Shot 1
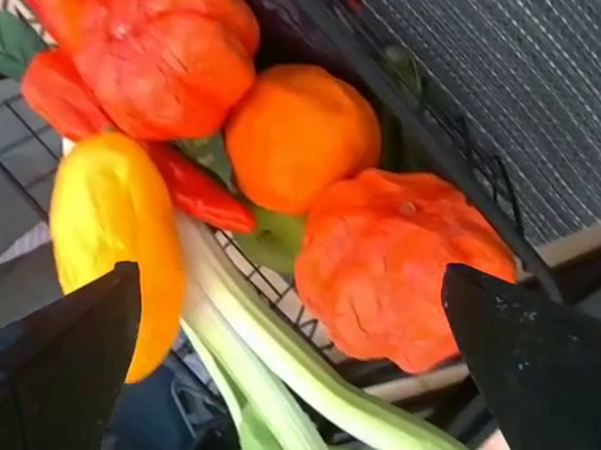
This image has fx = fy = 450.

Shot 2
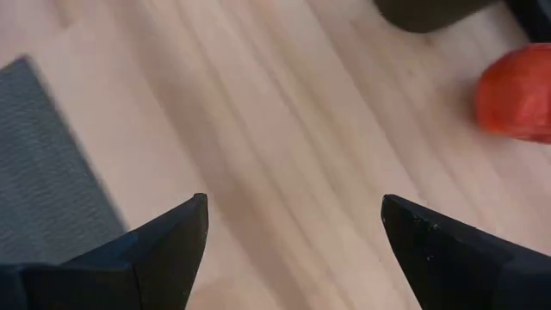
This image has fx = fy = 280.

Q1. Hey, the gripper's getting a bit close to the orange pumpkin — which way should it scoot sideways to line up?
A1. right

